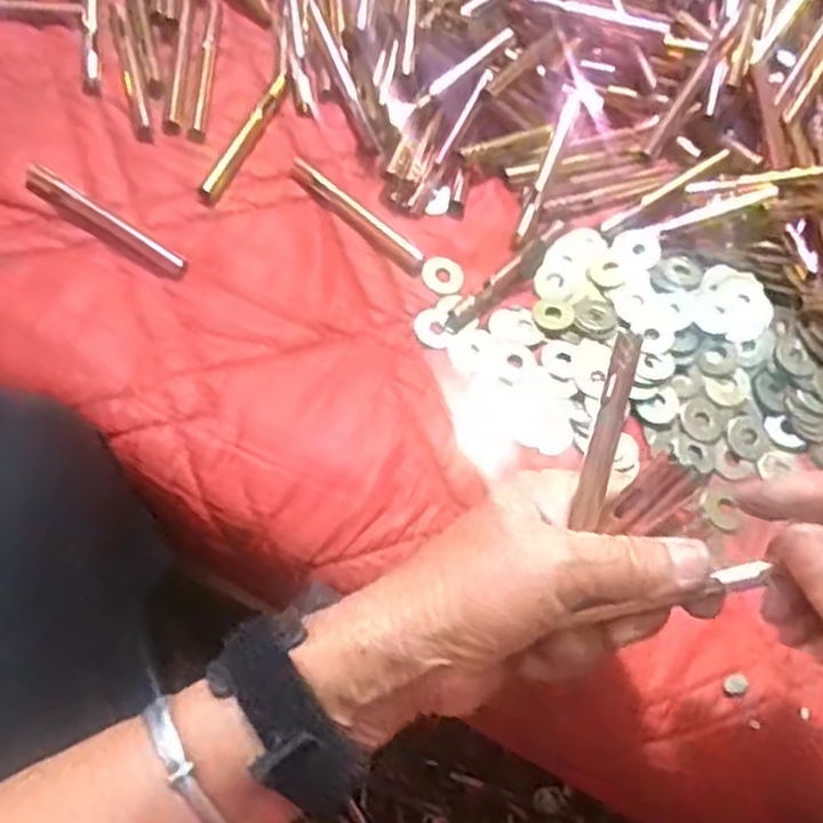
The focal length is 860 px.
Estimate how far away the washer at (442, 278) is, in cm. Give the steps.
Opposite edges: (420, 275), (464, 275)
Physical span ≈ 2.3 cm
Span in pixels = 464 - 420 = 44 px
Depth = focal length * physical span / span in pixels = 860 * 2.3 / 44 = 45.0 cm
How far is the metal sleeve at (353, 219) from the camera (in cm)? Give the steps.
Opposite edges: (293, 164), (421, 268)
Physical span ≈ 8.6 cm
Span in pixels = sqrt((421 - 293)^2 + (268 - 164)^2) = 165 px
Depth = focal length * physical span / span in pixels = 860 * 8.6 / 165 = 44.8 cm
